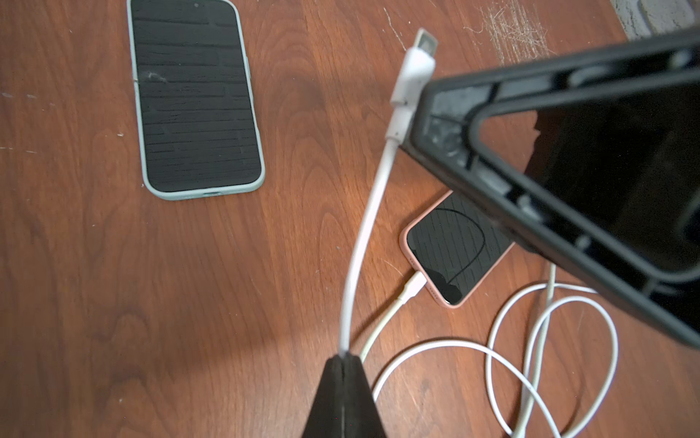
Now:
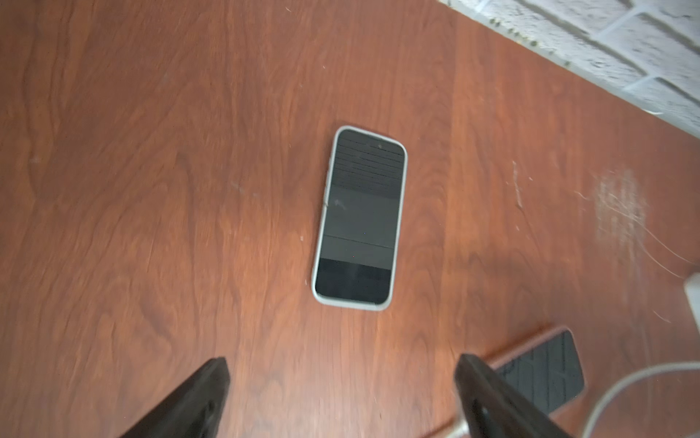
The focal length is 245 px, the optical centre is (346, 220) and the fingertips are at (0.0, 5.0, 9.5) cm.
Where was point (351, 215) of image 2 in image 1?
[178, 88]
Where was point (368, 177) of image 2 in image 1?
[189, 42]
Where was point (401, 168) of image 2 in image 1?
[236, 27]
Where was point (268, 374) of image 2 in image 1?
[116, 309]
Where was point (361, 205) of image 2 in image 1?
[189, 73]
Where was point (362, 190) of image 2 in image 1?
[186, 57]
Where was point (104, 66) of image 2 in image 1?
out of view
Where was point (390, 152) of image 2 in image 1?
[213, 10]
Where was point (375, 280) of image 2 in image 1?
[237, 156]
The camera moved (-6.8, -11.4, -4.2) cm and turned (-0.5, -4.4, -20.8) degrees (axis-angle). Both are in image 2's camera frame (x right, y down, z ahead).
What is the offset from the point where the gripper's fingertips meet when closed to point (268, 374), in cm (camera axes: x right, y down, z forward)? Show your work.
Match in image 1: (116, 309)
Lens distortion: small
Without the rotation = (116, 309) rotated by (0.5, 4.4, 20.8) degrees = (135, 223)
Shift in y = 223 - 374 = -151 px
Pixels from centre = 223 - 220 = 3 px
Depth = (focal length · move down - pixels from centre · move ahead) / shift = (245 · (-11.4) - 3 · (-4.2)) / (-151) = (-2793 - (-12.6)) / (-151) = -2780.4 / (-151) = 18.4 cm
Right of the camera ≈ -5.8 cm
Down from the camera ≈ 10.8 cm
Offset = (right, down, depth) - fingertips = (-5.8, 10.8, 18.4) - (0.0, 5.0, 9.5) = (-5.8, 5.8, 8.9) cm
Between the fingers? no
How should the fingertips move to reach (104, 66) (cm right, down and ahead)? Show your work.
Match in image 1: out of view, so can't triangulate
Depth ≈ 18.2 cm
Right of the camera ≈ -18.0 cm
Down from the camera ≈ -10.8 cm
Offset = (right, down, depth) - fingertips = (-18.0, -10.8, 18.2) - (0.0, 5.0, 9.5) = (-18.0, -15.8, 8.7) cm
Between the fingers? no
